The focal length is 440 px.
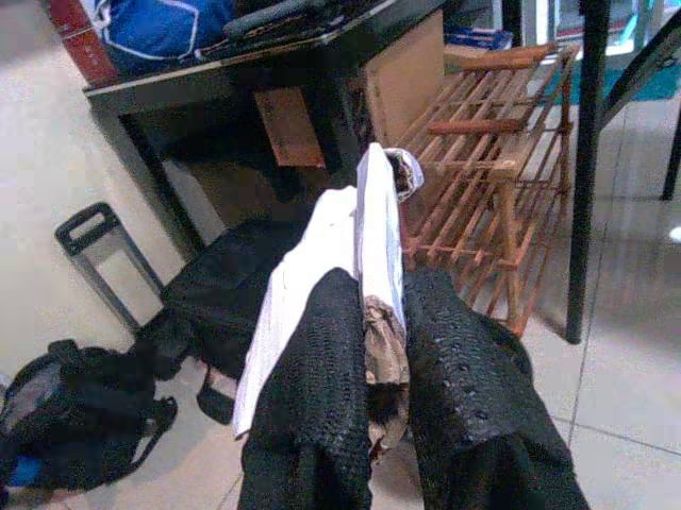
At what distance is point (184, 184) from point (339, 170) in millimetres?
677

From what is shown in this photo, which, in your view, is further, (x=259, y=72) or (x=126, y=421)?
(x=126, y=421)

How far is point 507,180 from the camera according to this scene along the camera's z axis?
2.222ft

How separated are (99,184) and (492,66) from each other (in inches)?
40.15

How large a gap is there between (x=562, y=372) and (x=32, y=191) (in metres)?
1.24

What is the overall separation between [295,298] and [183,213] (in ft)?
4.03

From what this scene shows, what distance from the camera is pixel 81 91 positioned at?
3.550 ft

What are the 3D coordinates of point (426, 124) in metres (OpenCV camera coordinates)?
(0.163, -0.252, 0.873)

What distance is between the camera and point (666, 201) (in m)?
1.16

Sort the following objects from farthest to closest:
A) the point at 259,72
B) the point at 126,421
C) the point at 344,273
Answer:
the point at 126,421 → the point at 259,72 → the point at 344,273

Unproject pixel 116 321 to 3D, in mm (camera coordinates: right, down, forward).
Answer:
(-630, 197, 1191)

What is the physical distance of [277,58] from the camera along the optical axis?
0.72 m

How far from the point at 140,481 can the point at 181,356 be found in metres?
0.31

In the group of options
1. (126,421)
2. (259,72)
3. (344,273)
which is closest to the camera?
(344,273)

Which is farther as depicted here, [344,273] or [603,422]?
[603,422]

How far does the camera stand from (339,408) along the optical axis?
61 mm

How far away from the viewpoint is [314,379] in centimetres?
6.4

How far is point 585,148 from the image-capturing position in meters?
0.68

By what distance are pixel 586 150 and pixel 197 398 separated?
0.96 metres

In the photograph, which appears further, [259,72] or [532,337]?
[532,337]

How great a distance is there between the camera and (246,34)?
0.84 metres

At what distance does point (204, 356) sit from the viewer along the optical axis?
3.541 ft

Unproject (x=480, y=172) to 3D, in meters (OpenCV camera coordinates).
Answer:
(0.225, -0.129, 0.722)
